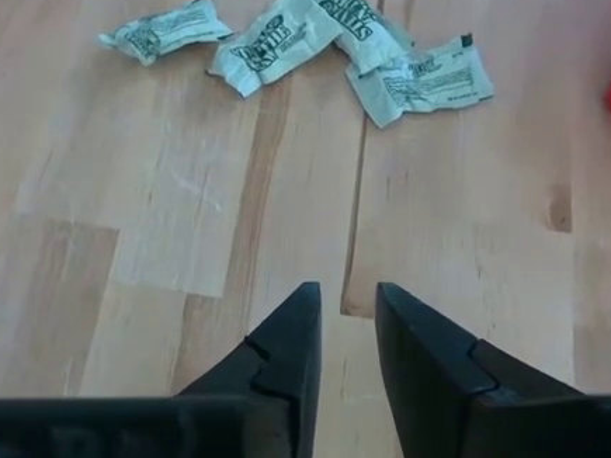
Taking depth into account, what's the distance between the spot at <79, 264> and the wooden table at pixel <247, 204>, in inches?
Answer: roughly 2.6 inches
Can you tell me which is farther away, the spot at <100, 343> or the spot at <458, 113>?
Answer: The spot at <458, 113> is further away.
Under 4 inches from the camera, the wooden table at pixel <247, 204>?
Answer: nope
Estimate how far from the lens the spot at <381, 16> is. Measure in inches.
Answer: Estimated at 7.5 inches.
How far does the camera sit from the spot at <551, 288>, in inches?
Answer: I'd estimate 6.7 inches.
